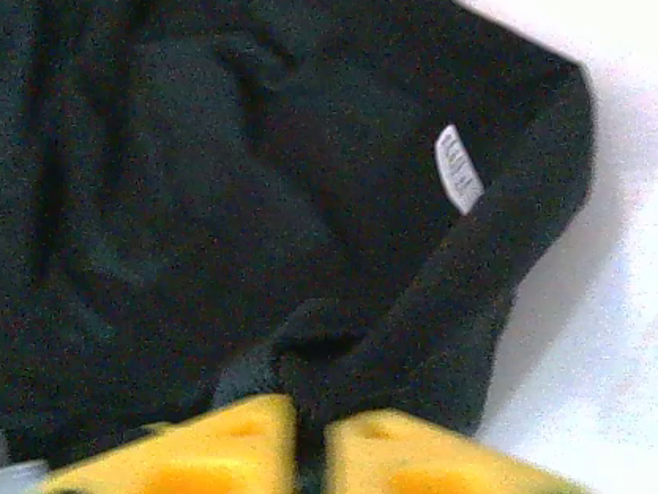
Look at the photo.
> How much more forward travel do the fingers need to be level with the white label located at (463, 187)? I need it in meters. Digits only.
0.23
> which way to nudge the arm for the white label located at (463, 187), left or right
right
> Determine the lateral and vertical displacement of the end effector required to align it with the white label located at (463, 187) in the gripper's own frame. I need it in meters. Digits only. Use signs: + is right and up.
0.08, -0.07
